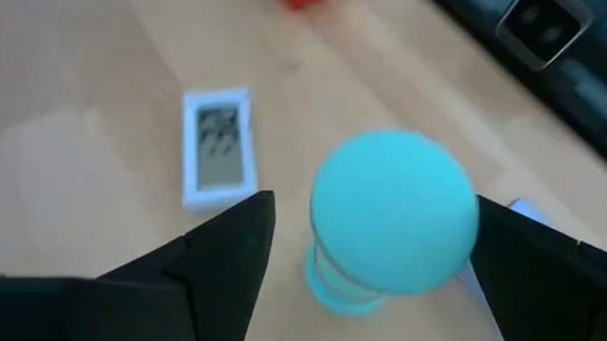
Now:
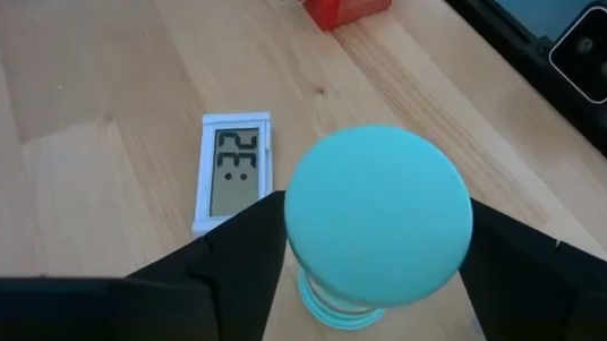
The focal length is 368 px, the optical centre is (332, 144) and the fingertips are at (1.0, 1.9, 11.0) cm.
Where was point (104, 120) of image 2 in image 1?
[82, 107]
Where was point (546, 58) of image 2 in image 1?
[497, 28]
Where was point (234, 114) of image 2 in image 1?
[214, 94]
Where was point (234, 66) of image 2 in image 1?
[208, 48]
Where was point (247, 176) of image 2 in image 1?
[230, 151]
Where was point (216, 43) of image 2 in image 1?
[188, 26]
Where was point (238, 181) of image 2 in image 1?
[222, 157]
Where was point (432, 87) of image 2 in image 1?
[396, 60]
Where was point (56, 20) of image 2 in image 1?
[17, 10]
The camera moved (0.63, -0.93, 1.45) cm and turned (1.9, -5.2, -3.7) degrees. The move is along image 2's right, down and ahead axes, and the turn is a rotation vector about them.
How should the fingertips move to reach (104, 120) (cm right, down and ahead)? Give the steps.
Match in image 1: (82, 107)
Lens distortion: small
Without the rotation = (82, 107) rotated by (-1.9, 5.2, 3.7) degrees = (131, 107)
Disparity in x = 131 - 104 = 27 px
Pixels from centre = 131 - 332 = -201 px
Depth = (focal length · move right - pixels from centre · move ahead) / disparity = (368 · 0.63 - (-201) · 1.45) / 27 = (231.84 - (-291.45)) / 27 = 523.29 / 27 = 19.4 cm
Right of the camera ≈ -12.2 cm
Down from the camera ≈ -1.3 cm
Offset = (right, down, depth) - fingertips = (-12.2, -1.3, 19.4) - (1.0, 1.9, 11.0) = (-13.2, -3.2, 8.4) cm
Between the fingers? no
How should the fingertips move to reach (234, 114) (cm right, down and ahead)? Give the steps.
Match in image 1: (214, 94)
Lens distortion: small
Without the rotation = (214, 94) rotated by (-1.9, 5.2, 3.7) degrees = (253, 101)
Disparity in x = 253 - 234 = 19 px
Pixels from centre = 253 - 332 = -79 px
Depth = (focal length · move right - pixels from centre · move ahead) / disparity = (368 · 0.63 - (-79) · 1.45) / 19 = (231.84 - (-114.55)) / 19 = 346.39 / 19 = 18.2 cm
Right of the camera = (x - centre x) · depth / focal length = (234 - 332) · 18.2 / 368 = -4.8 cm
Down from the camera = (y - centre y) · depth / focal length = (114 - 144) · 18.2 / 368 = -1.5 cm
Offset = (right, down, depth) - fingertips = (-4.8, -1.5, 18.2) - (1.0, 1.9, 11.0) = (-5.8, -3.4, 7.2) cm
Between the fingers? no
